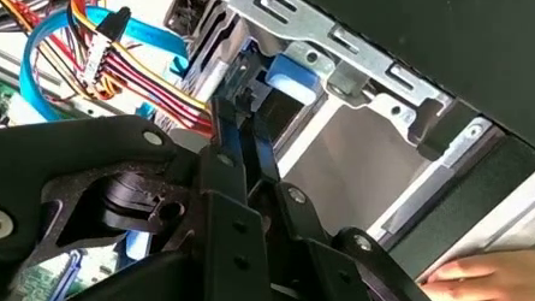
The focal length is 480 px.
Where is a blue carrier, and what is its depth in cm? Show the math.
Position in the image: (293, 81)
Edge pixels: (270, 66), (317, 94)
Size in pixels = √((317 - 270)² + (94 - 66)²) = 55 px
Real size ≈ 1.8 cm
Distance from the camera = focal length · real size / size in pixels = 480 · 1.8 / 55 = 15.7 cm
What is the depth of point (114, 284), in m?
0.076
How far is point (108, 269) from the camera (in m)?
0.390
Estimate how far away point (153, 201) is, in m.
0.112
